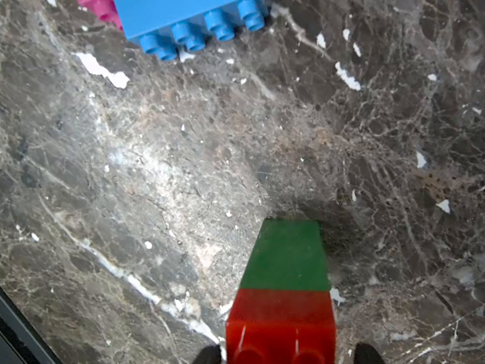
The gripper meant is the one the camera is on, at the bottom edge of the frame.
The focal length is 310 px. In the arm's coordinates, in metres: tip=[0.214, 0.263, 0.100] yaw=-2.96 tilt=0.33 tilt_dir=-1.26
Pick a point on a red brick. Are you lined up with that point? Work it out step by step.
Red brick: at (280, 321)
Spot straight below the gripper: (284, 361)
Offset right in the picture ≈ -0.001 m
Offset up in the picture ≈ 0.014 m
Picture right, in the arm's axes = (cos(yaw), sin(yaw)) = (cos(-2.96), sin(-2.96)) = (-0.984, -0.181)
Picture up, in the arm's axes = (-sin(yaw), cos(yaw)) = (0.181, -0.984)
Move = offset right × picture right + offset up × picture up = -0.001 × (-0.984, -0.181) + 0.014 × (0.181, -0.984) = (0.004, -0.014) m
Target = tip + move = (0.214, 0.263) + (0.004, -0.014) = (0.218, 0.249) m
Length of the move = √(0.004² + (-0.014)²) = 0.015 m
Lined up (within 0.02 m)? 0.015 < 0.02, so yes
